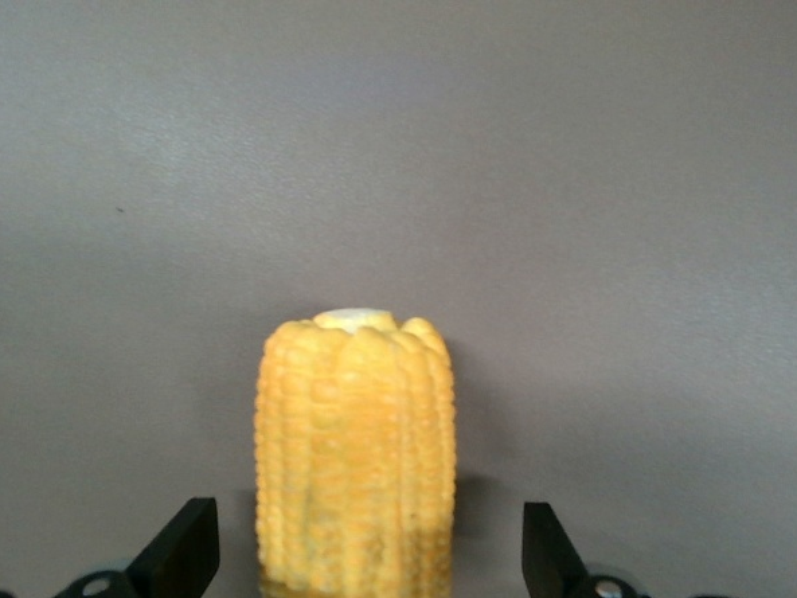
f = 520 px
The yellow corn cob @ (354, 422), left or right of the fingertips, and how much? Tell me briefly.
Around 0.2 cm left.
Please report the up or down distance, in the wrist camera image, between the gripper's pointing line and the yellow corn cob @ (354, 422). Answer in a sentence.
The yellow corn cob @ (354, 422) is 4.3 cm up.
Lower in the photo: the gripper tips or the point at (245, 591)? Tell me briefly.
In the photo, the point at (245, 591) appears lower than the gripper tips.
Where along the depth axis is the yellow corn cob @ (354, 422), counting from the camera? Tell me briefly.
Looks like 11.7 cm.
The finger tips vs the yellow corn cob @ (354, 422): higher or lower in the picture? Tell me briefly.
In the picture, the finger tips appear lower than the yellow corn cob @ (354, 422).
